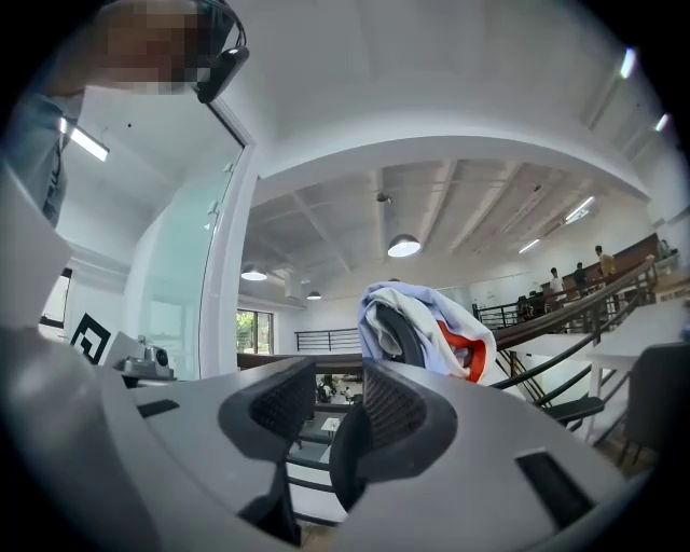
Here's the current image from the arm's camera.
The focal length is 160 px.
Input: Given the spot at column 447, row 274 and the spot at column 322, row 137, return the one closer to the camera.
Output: The spot at column 322, row 137
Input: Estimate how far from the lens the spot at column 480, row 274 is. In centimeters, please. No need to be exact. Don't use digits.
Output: Five hundred forty-seven centimetres
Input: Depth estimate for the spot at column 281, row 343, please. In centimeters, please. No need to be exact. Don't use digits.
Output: Five hundred ninety-seven centimetres
